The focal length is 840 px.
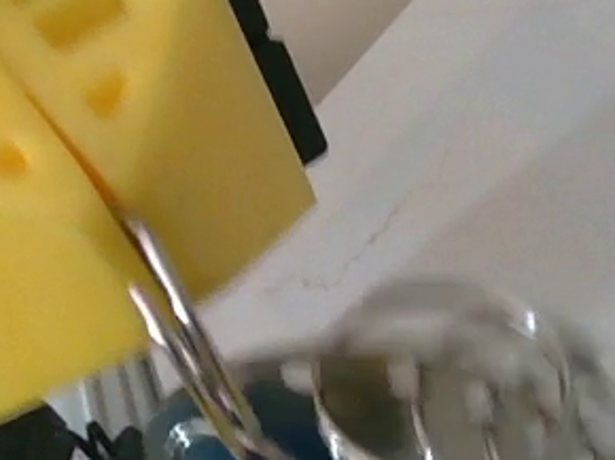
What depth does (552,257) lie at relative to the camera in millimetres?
436

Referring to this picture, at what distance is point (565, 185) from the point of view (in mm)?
461

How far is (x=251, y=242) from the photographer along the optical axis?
0.278 ft

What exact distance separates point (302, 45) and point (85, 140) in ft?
2.333

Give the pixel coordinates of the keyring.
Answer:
(183, 338)

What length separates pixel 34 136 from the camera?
0.074m

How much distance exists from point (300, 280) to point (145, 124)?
0.512 metres

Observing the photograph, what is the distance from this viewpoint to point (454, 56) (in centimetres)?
61.7

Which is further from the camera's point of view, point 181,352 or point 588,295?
point 588,295

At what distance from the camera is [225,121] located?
0.280 ft

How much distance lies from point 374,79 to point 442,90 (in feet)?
0.300

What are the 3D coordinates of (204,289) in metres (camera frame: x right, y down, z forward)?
(-0.009, 0.006, 0.076)

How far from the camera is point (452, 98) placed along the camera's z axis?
587mm

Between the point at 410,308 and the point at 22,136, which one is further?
the point at 410,308

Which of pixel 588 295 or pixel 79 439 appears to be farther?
pixel 79 439

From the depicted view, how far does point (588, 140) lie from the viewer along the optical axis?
47.1 cm

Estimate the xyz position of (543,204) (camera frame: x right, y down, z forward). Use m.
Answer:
(0.127, -0.013, 0.465)

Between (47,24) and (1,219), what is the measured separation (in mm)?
28
